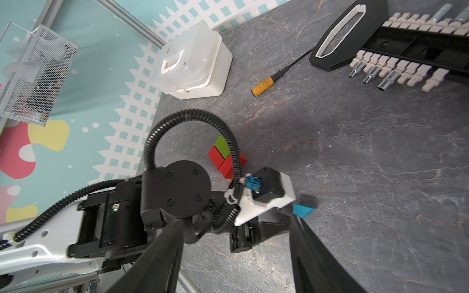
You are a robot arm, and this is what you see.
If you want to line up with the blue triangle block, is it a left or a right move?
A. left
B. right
B.

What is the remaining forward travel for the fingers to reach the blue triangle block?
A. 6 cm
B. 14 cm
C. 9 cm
B.

